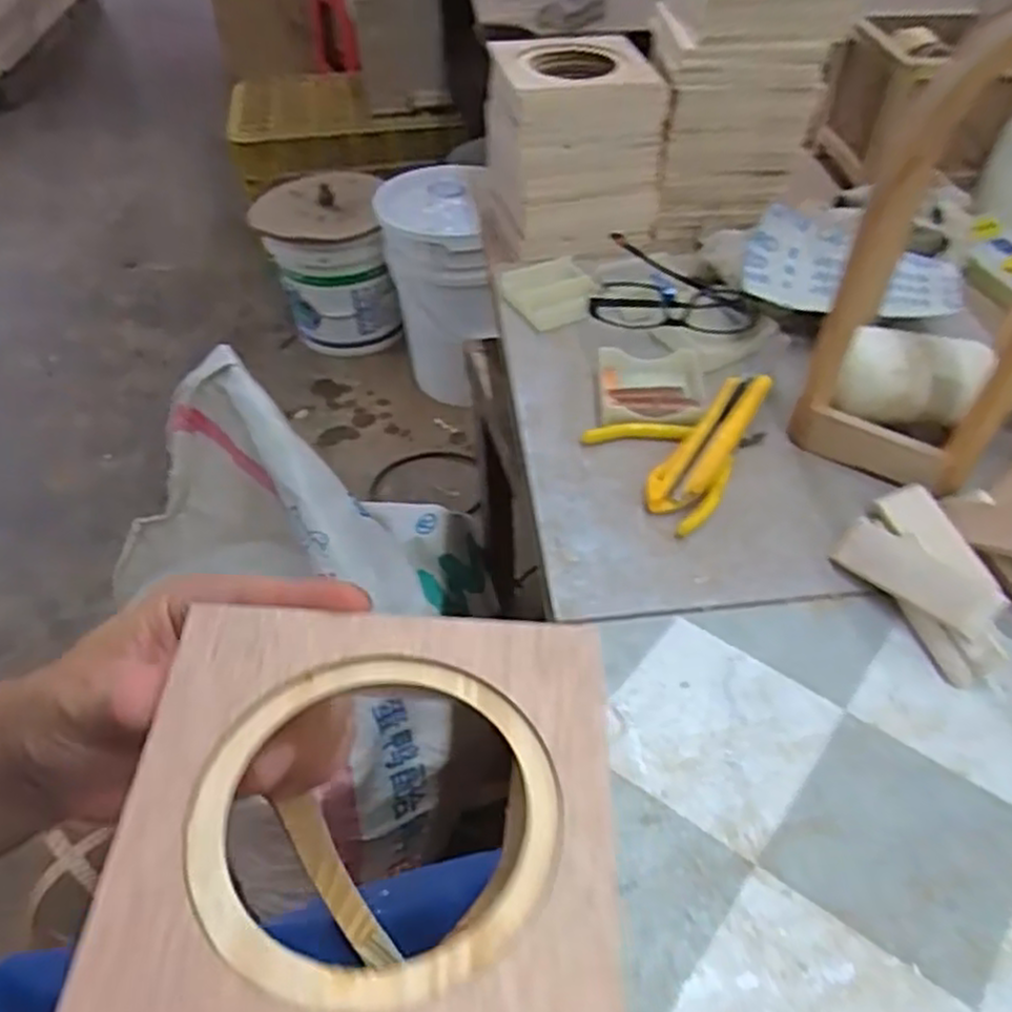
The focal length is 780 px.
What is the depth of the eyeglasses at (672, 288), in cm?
63.6
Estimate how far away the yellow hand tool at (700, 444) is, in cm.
53.3
